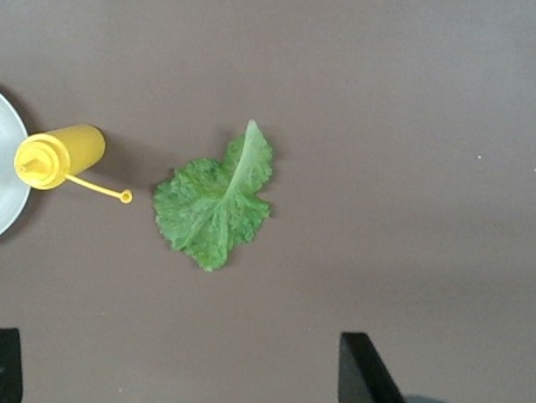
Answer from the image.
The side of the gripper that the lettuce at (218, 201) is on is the right.
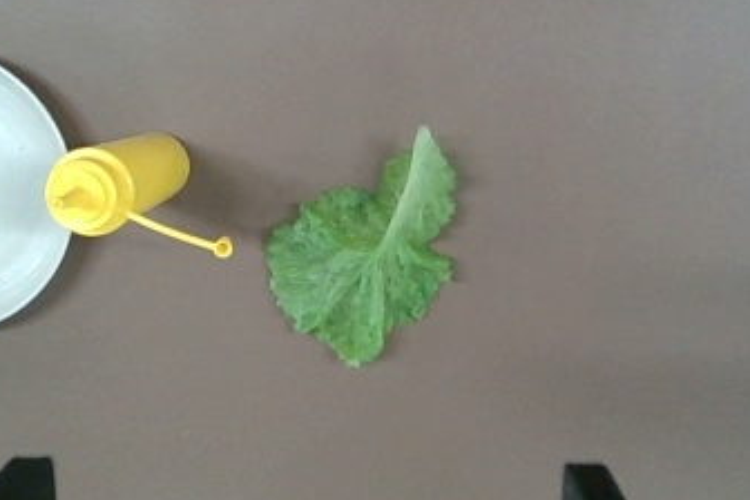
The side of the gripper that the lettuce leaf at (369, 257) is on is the right.
